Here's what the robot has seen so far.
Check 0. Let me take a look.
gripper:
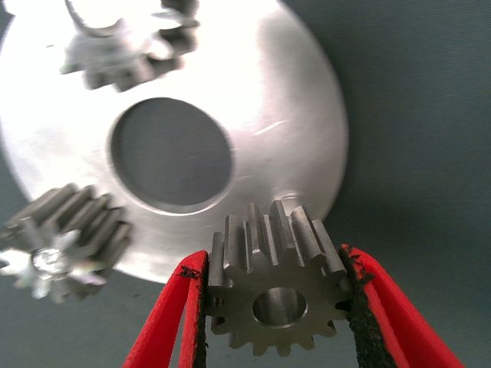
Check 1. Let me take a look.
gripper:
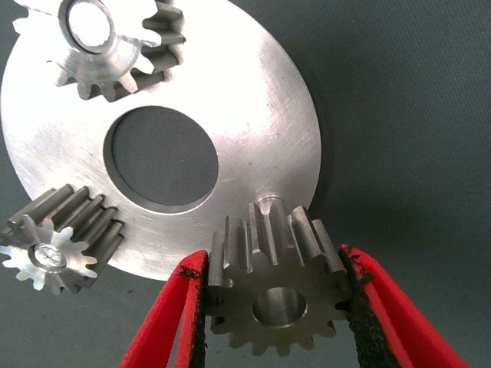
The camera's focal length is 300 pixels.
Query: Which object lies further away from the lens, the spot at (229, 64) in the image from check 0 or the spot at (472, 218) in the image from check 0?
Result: Looks like the spot at (472, 218) in the image from check 0.
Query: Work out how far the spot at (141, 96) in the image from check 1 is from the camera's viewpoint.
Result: About 11.7 cm.
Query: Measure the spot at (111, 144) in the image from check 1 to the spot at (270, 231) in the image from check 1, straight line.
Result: Somewhere around 8.6 cm.
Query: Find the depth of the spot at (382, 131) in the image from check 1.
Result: It's 12.2 cm away.
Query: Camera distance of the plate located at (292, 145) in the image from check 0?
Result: Somewhere near 11.6 cm.
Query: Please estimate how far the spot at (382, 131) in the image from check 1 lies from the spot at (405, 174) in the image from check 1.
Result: 2.5 cm
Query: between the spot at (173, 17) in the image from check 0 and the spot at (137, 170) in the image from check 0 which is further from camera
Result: That's the spot at (137, 170) in the image from check 0.
